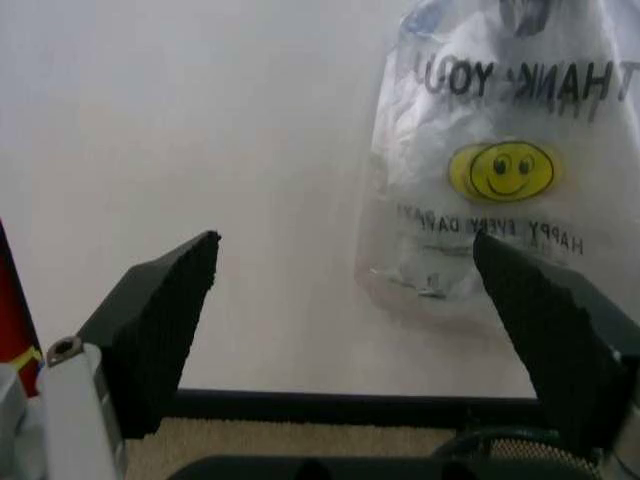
A string stretched from point (220, 123) to point (238, 55) would measure 7.5 cm.
The z-distance from the camera to point (412, 204) is 43.2 cm.
Between point (193, 404) and point (579, 108), the lens is nearest to point (579, 108).
Point (290, 303) and point (27, 83) sit about 45.1 cm from each other.
The camera is separated from point (238, 55) by 44.1 cm.
As far as I can tell, point (27, 83) is 46.0 cm from the camera.
From the camera's viewpoint, the farther of point (220, 123) and point (290, 303) is point (290, 303).
